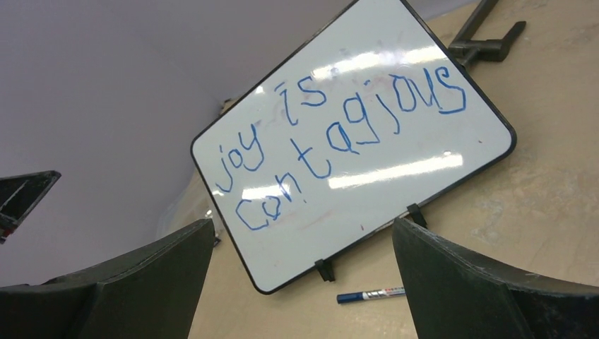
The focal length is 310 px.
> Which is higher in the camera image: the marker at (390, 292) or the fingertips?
the fingertips
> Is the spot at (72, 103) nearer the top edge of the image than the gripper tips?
yes
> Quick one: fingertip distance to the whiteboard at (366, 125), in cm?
30.6 cm
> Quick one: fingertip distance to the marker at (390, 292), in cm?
29.2 cm
